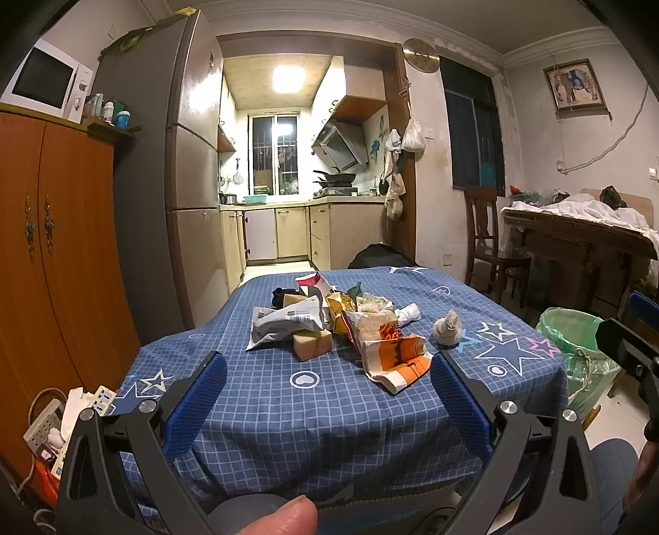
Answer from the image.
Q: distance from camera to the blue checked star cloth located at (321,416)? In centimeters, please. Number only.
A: 26.6
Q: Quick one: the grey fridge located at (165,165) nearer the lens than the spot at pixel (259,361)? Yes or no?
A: no
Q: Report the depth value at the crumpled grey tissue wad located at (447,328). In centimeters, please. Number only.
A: 37.3
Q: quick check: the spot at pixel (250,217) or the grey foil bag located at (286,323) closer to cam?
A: grey foil bag located at (286,323)
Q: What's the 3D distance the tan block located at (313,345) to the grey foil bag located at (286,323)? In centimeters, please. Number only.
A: 5.7
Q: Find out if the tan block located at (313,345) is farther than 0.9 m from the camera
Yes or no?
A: no
